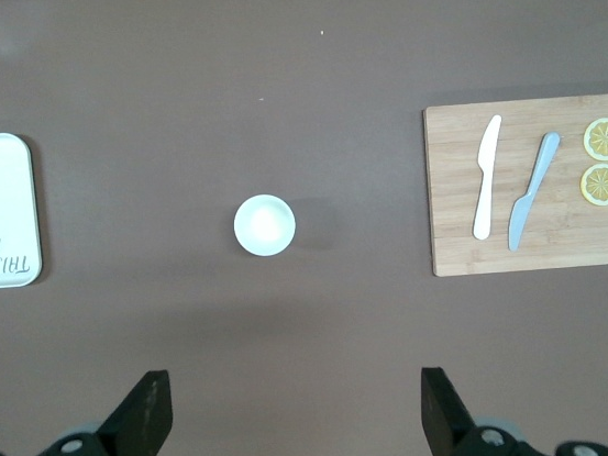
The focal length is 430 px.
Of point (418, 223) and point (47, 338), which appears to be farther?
point (47, 338)

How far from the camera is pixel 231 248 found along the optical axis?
61.9 cm

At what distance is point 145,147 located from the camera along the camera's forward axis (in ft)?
2.024

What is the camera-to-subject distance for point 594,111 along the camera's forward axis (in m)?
0.565

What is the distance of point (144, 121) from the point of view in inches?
24.20

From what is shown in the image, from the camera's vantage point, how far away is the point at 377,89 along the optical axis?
0.594 meters

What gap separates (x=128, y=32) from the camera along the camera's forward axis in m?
0.608

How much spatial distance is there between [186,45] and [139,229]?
0.271 metres

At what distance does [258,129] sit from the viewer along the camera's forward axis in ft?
1.991

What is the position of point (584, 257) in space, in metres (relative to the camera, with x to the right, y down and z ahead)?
(0.395, 0.042, 0.578)

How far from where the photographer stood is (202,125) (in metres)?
0.611

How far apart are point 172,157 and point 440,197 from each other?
384 mm

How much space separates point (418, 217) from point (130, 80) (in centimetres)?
45.5

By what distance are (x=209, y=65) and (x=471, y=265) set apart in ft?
1.527

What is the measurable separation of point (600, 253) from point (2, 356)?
0.878 m

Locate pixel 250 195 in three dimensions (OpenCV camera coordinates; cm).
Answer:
(-7.6, -4.7, 61.3)

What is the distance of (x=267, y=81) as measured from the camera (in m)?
0.602

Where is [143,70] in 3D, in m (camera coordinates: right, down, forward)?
(-0.228, -0.224, 0.610)

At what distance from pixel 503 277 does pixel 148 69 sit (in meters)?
0.588

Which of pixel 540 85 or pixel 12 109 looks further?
pixel 12 109
